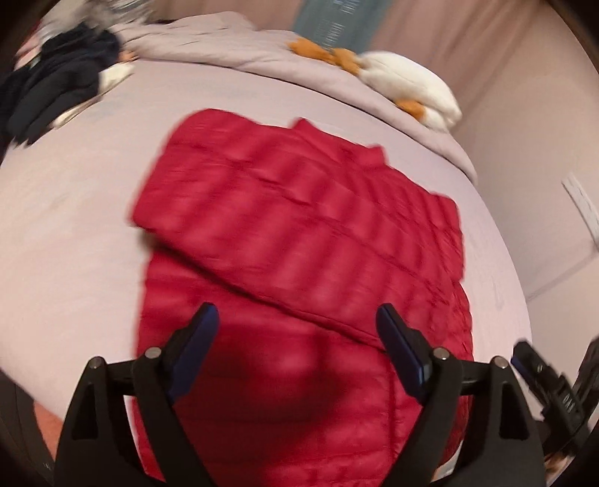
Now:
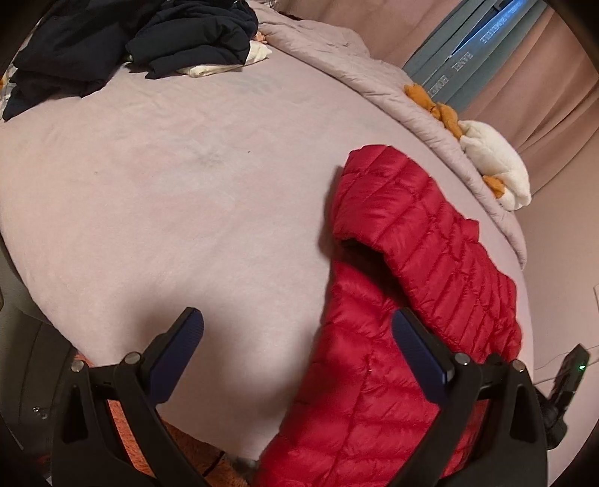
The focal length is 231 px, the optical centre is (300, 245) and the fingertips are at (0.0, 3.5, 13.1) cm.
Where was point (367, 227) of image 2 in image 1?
[141, 205]
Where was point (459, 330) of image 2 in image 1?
[335, 299]
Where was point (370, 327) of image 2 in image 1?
[182, 311]
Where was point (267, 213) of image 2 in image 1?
[94, 228]
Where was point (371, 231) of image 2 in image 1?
[143, 208]
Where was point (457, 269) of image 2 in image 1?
[312, 216]
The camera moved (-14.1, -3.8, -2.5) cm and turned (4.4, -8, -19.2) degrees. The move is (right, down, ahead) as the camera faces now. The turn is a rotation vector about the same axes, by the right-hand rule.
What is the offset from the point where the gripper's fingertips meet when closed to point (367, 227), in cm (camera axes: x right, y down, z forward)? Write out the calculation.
Same point in image 1: (141, 205)
Lens distortion: too large to triangulate
Estimated depth: about 18.7 cm
Right of the camera: about 5.6 cm
Down from the camera: about -1.5 cm
From the fingertips = (right, down, depth) - fingertips = (5.6, -1.5, 18.7) - (0.0, 3.5, 13.1) = (5.6, -5.0, 5.6) cm
Would closing now pinch that exact spot? no
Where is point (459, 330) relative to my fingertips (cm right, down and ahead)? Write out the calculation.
Same point in image 1: (335, 299)
Lens distortion: too large to triangulate
Estimated depth: about 20.0 cm
Right of the camera: about 17.9 cm
Down from the camera: about 9.5 cm
From the fingertips = (right, down, depth) - fingertips = (17.9, 9.5, 20.0) - (0.0, 3.5, 13.1) = (17.9, 6.0, 6.9) cm
Would closing now pinch that exact spot? no
